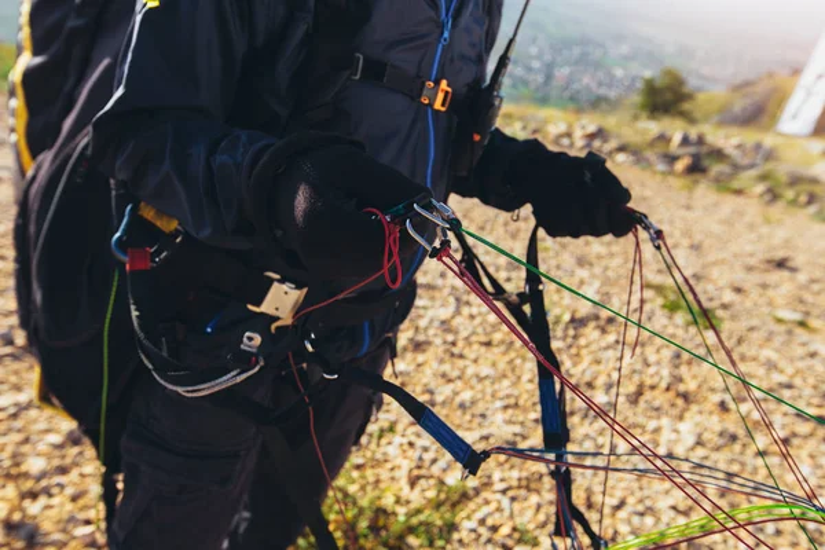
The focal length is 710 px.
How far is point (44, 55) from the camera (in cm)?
91.7
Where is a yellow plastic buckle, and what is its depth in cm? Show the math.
Pixel: (281, 301)
Opposite edges: (271, 327), (289, 283)
Apparent span = √((289 − 271)² + (327 − 283)²) = 48 px
True span ≈ 6.3 cm
Depth = focal length × true span / apparent span = 710 × 6.3 / 48 = 93.2 cm
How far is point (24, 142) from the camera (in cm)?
98.6
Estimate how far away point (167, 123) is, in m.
0.810
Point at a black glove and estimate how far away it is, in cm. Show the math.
Pixel: (338, 211)
Opposite edges: (274, 228), (428, 189)
Apparent span = √((428 − 274)² + (228 − 189)²) = 159 px
True span ≈ 16.8 cm
Depth = focal length × true span / apparent span = 710 × 16.8 / 159 = 75.0 cm
